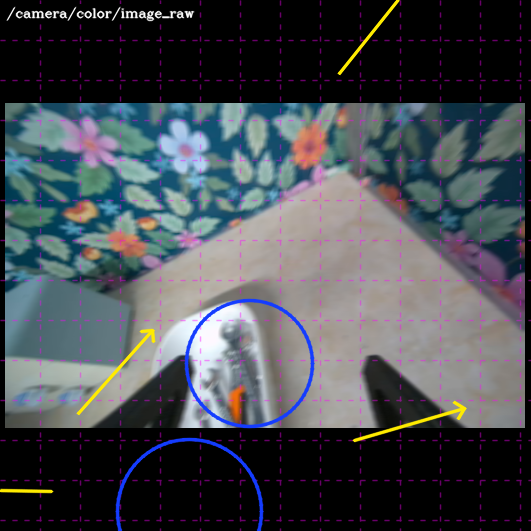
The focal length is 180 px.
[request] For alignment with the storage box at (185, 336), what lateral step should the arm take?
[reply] Should be 13.9 centimeters left.
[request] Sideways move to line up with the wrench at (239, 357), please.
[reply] 4.5 centimeters left.
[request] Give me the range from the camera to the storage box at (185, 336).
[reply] Approximately 30.3 centimeters.
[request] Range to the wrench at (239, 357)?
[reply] Depth: 28.8 centimeters.
